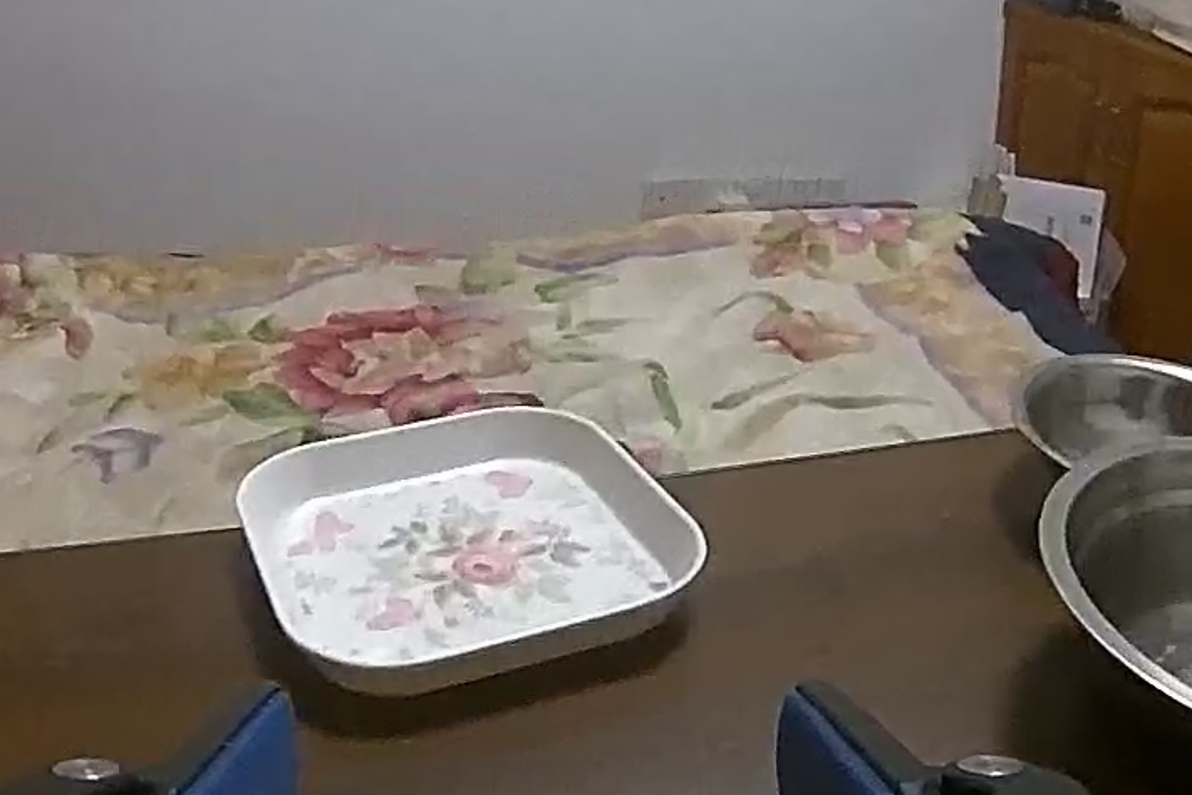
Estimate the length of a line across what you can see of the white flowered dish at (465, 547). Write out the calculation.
True size ≈ 14.9 cm
Opposite edges: (267, 591), (669, 496)
Size in the image = √((669 - 267)² + (591 - 496)²) = 413 px
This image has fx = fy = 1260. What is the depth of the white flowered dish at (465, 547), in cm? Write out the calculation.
Distance from the camera = focal length × true size / size in the image = 1260 × 14.9 / 413 = 45.5 cm
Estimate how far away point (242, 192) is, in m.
2.152
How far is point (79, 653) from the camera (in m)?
0.406
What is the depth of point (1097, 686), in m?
0.387
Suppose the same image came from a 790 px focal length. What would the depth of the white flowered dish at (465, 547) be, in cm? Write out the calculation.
Distance from the camera = focal length × true size / size in the image = 790 × 14.9 / 413 = 28.5 cm
